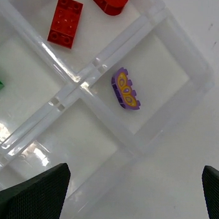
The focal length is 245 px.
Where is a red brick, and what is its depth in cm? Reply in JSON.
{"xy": [65, 20], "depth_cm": 32.3}
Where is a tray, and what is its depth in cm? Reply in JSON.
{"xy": [194, 67], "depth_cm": 37.9}
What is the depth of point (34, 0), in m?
0.297
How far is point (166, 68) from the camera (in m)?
0.394
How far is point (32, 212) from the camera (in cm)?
10.1
